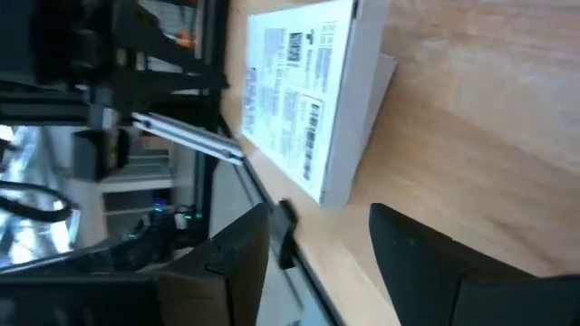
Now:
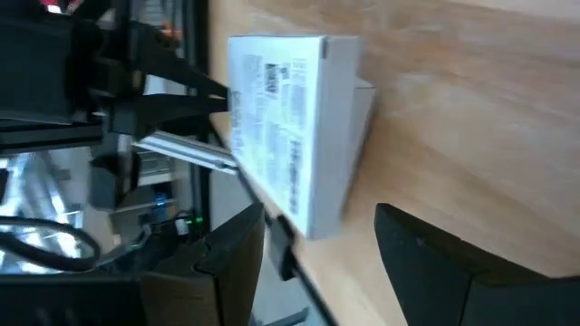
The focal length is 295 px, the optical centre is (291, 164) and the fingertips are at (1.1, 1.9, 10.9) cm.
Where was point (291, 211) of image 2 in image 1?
[303, 178]
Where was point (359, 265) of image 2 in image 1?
[361, 243]
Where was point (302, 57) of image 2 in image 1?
[332, 19]
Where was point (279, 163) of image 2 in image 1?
[295, 131]
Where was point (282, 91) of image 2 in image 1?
[306, 56]
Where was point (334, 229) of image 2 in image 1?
[345, 197]
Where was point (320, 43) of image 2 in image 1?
[352, 2]
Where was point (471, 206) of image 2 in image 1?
[484, 166]
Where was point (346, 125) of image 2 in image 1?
[366, 86]
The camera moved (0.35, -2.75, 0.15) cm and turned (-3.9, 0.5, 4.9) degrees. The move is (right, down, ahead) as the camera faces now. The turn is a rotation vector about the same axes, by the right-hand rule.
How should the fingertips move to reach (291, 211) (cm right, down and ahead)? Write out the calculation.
Match in image 1: (303, 178)
Lens distortion: small
Corrected for the turn = (303, 178) rotated by (3.9, -0.5, -4.9) degrees = (301, 157)
Shift in y = 157 - 211 = -54 px
Pixels from centre = 157 - 164 = -7 px
Depth = (focal length * move down - pixels from centre * move ahead) / shift = (295 * (-2.75) - (-7) * 0.15) / (-54) = (-811.25 - (-1.05)) / (-54) = -810.2 / (-54) = 15.0 cm
Right of the camera = (x - centre x) * depth / focal length = (291 - 291) * 15.0 / 295 = 0.0 cm
Down from the camera = (y - centre y) * depth / focal length = (211 - 164) * 15.0 / 295 = 2.4 cm
Offset = (right, down, depth) - fingertips = (0.0, 2.4, 15.0) - (1.1, 1.9, 10.9) = (-1.1, 0.5, 4.1) cm
Is that point where the fingertips would close? no
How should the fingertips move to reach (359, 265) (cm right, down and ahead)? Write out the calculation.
Match in image 1: (361, 243)
Lens distortion: small
Corrected for the turn = (361, 243) rotated by (3.9, -0.5, -4.9) degrees = (363, 216)
Shift in y = 216 - 265 = -49 px
Pixels from centre = 216 - 164 = 52 px
Depth = (focal length * move down - pixels from centre * move ahead) / shift = (295 * (-2.75) - 52 * 0.15) / (-49) = (-811.25 - 7.8) / (-49) = -819.05 / (-49) = 16.7 cm
Right of the camera = (x - centre x) * depth / focal length = (359 - 291) * 16.7 / 295 = 3.8 cm
Down from the camera = (y - centre y) * depth / focal length = (265 - 164) * 16.7 / 295 = 5.7 cm
Offset = (right, down, depth) - fingertips = (3.8, 5.7, 16.7) - (1.1, 1.9, 10.9) = (2.7, 3.8, 5.8) cm
Is that point where the fingertips would close? no
